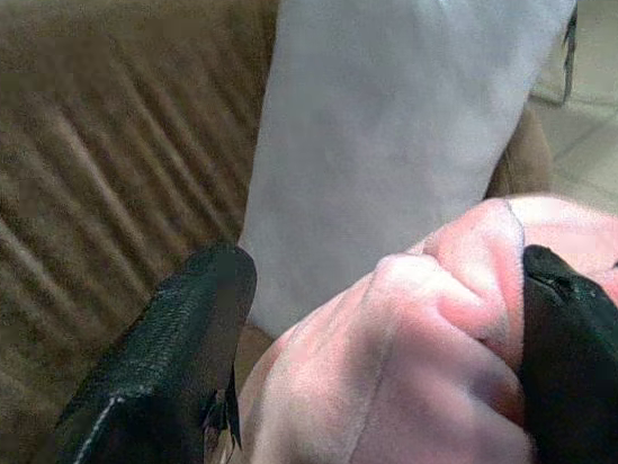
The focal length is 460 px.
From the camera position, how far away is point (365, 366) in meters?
0.08

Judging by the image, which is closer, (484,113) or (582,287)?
(582,287)

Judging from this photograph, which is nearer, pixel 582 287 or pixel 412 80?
pixel 582 287

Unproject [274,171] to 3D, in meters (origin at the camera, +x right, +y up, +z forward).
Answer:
(-0.031, 0.055, 0.424)

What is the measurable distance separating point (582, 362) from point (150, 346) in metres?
0.06

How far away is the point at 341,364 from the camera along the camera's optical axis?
84 millimetres

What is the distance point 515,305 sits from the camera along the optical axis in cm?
8.4

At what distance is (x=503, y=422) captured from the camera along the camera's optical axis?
7.7 cm

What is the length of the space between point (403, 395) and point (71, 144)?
474 millimetres

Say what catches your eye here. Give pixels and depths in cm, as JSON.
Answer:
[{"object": "bunched pink knob", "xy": [415, 358], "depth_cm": 7.8}]

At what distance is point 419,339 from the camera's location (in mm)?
79

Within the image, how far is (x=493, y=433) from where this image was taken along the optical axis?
0.07 metres

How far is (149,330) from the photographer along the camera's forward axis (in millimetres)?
67

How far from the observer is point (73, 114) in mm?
463

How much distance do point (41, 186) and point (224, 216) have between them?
0.614 feet

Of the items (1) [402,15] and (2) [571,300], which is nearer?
(2) [571,300]

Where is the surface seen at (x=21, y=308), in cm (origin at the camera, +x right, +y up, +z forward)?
(-27.5, -7.3, 45.0)
